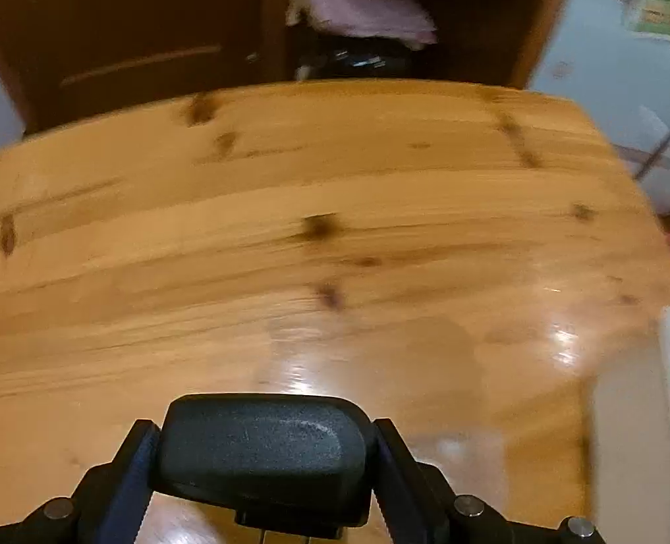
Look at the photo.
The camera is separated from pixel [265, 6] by 1.03 meters.
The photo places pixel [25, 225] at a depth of 0.23 meters.
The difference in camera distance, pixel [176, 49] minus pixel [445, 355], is 0.84 meters.
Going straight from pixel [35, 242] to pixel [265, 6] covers 1.12 meters.
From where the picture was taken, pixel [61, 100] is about 1.05 meters away.
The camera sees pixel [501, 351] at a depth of 0.24 meters.
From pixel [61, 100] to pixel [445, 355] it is 1.41 meters.
